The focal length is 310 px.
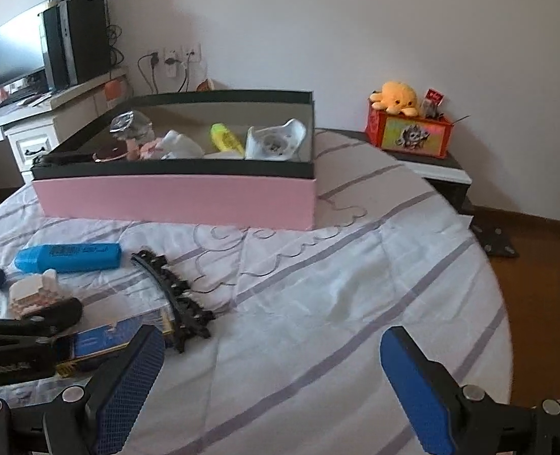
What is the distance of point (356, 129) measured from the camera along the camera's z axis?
4.294ft

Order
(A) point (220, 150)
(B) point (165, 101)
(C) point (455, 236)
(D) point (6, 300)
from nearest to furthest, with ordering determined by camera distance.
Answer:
(D) point (6, 300) → (C) point (455, 236) → (A) point (220, 150) → (B) point (165, 101)

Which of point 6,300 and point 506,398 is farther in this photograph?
point 6,300

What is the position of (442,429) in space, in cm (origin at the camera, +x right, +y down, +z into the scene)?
(4.1, 4.9, 5.8)

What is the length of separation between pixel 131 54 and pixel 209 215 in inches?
52.48

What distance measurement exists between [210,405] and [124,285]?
4.27 inches

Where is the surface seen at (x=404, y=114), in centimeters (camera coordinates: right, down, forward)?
(46.1, -42.3, 104.5)

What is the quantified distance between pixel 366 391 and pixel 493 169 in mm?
1638

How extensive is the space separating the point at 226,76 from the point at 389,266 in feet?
4.06

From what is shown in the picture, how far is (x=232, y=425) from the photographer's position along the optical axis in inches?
4.90

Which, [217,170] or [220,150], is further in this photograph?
[220,150]

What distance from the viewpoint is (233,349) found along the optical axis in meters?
0.16

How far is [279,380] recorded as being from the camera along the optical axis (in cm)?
14.5

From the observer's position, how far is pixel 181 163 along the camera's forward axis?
22.4 cm

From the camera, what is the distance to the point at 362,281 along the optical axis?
0.658ft

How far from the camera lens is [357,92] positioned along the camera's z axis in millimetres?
1213

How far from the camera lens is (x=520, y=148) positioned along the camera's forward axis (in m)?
1.23

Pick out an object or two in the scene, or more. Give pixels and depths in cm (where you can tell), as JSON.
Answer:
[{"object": "monitor", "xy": [18, 47]}, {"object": "clip", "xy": [175, 301], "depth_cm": 17.8}, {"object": "yellow highlighter", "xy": [226, 138], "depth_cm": 35.4}, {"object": "red box", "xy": [414, 133], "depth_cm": 108.9}]
